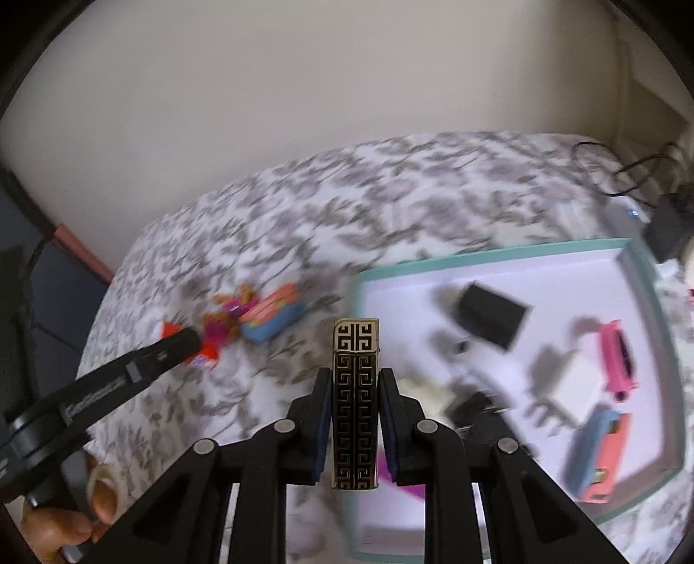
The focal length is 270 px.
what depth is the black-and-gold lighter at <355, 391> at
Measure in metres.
Maybe 0.107 metres.
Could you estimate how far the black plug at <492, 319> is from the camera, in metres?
About 0.158 metres from the camera.
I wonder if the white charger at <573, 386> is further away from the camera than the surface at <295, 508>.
no
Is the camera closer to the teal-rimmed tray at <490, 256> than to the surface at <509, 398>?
no
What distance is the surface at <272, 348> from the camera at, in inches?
Estimated at 10.1 inches.
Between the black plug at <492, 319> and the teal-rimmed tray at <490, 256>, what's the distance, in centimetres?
About 6.8 centimetres.
